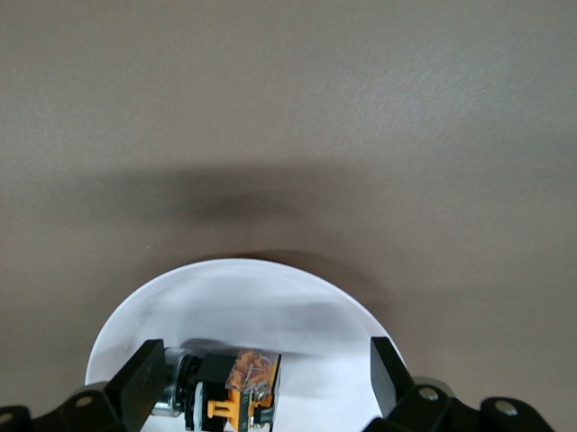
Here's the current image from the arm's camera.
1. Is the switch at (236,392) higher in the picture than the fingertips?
No.
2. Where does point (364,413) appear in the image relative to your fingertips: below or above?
Below.
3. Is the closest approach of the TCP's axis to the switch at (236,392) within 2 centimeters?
No.
